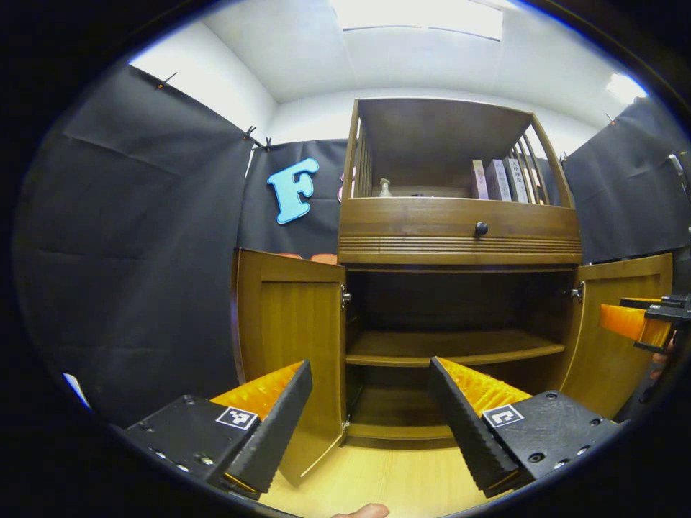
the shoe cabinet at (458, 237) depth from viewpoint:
37.5cm
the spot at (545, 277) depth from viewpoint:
42.2cm
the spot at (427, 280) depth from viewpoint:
65.6cm
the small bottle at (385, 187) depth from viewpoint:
76.9cm
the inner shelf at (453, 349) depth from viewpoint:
43.3cm
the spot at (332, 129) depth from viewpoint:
152.7cm
